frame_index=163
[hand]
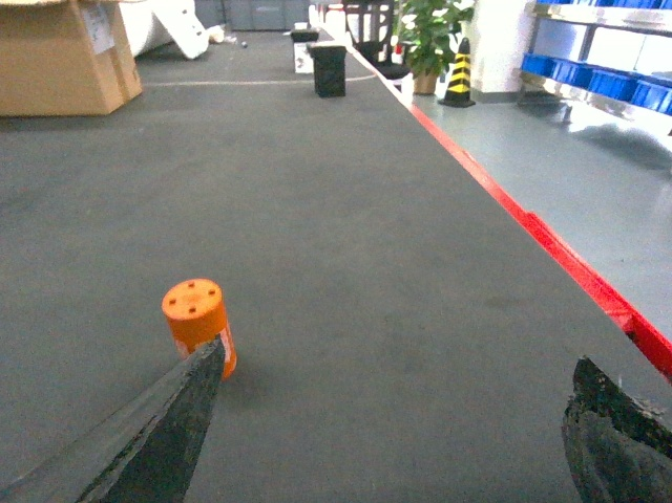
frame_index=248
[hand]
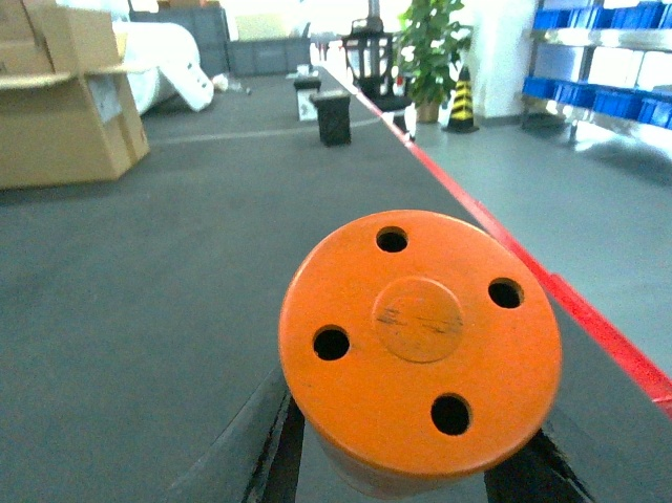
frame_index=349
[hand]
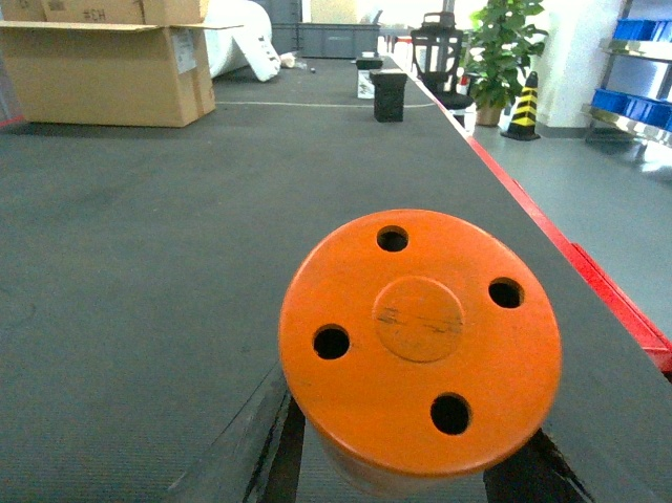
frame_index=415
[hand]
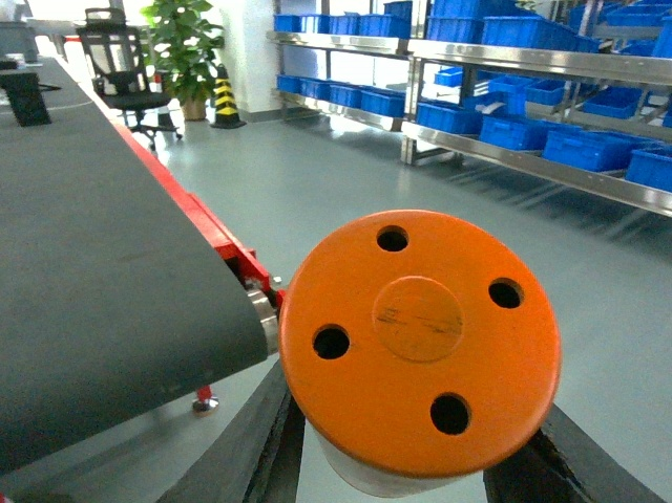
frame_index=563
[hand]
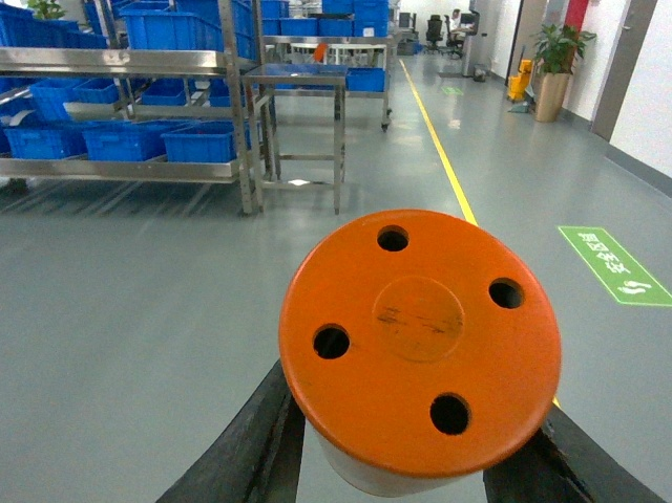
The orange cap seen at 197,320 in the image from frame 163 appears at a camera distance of three hundred thirteen millimetres.
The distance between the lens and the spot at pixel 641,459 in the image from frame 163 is seventy-three millimetres.
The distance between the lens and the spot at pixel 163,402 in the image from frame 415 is four hundred thirty-three millimetres.
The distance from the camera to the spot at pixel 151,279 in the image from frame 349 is five hundred twelve millimetres.
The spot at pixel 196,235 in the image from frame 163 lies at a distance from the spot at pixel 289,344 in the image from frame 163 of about two hundred fifty-two millimetres.
